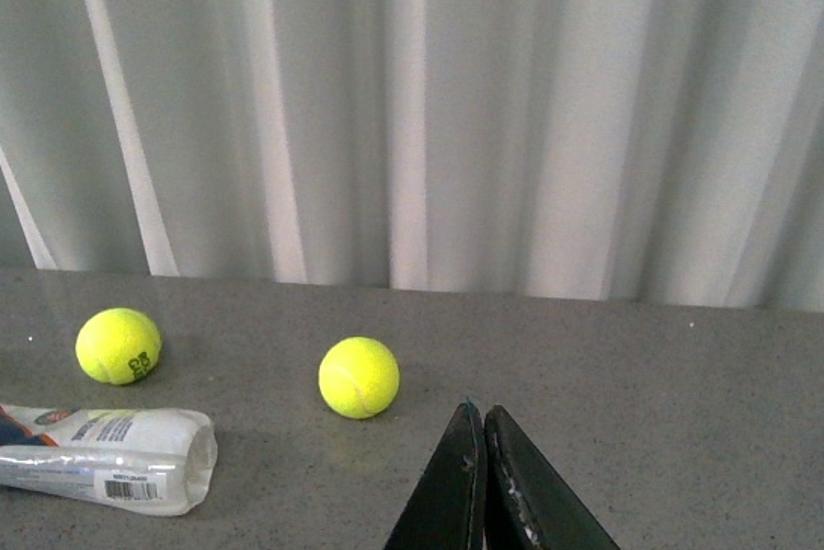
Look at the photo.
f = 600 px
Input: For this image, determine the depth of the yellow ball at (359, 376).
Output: 48.3 cm
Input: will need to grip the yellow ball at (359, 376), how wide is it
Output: 6.7 cm
